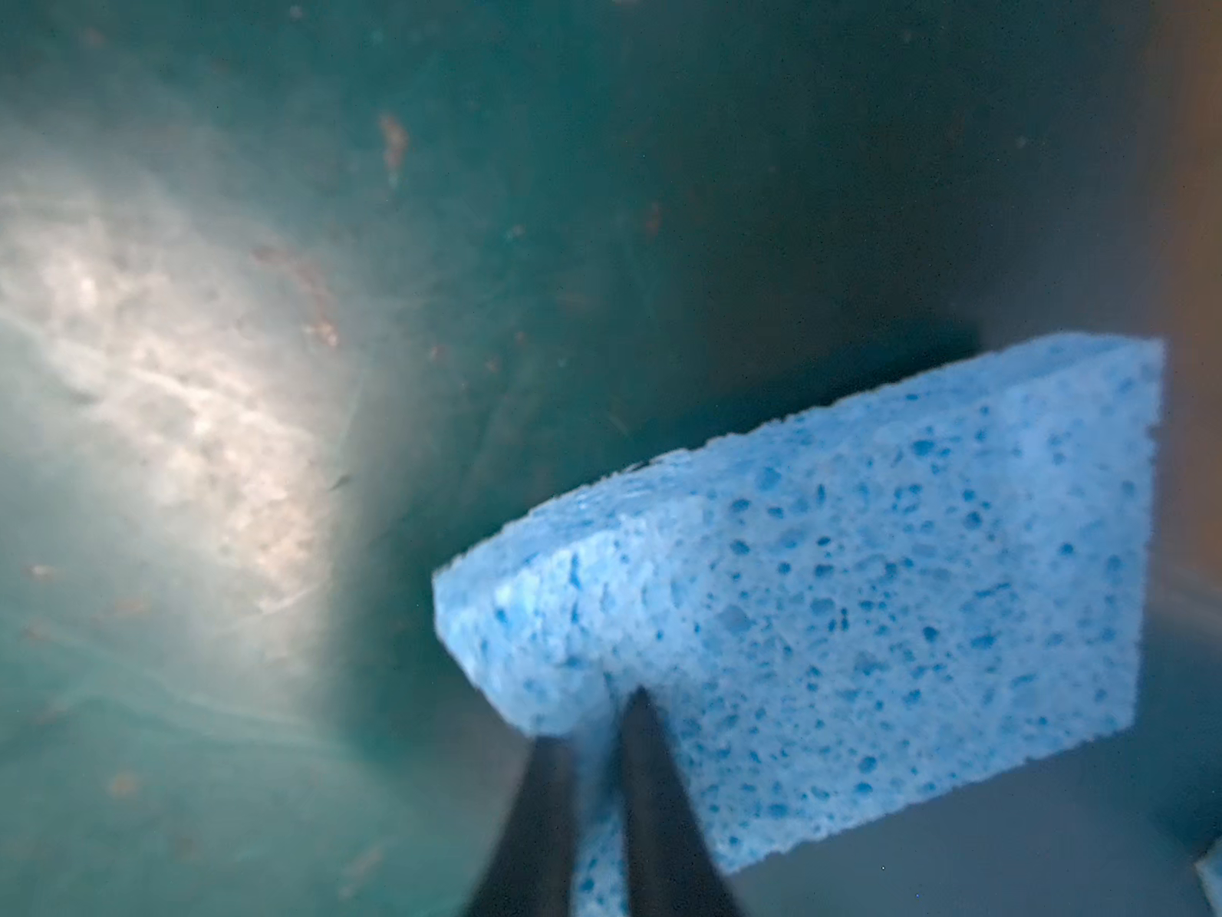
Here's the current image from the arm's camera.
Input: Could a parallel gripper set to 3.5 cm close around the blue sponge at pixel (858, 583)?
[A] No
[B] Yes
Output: A
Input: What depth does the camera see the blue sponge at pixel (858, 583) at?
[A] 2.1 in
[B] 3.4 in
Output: B
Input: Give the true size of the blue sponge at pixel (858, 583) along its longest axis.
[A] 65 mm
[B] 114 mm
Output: B
